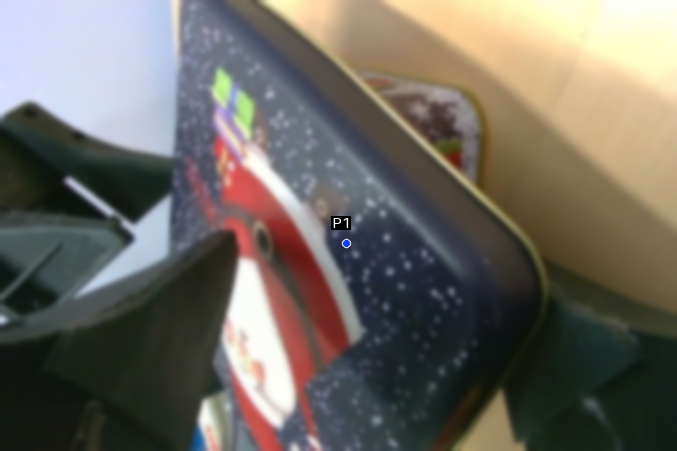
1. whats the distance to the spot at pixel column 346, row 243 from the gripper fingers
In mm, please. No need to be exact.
41mm
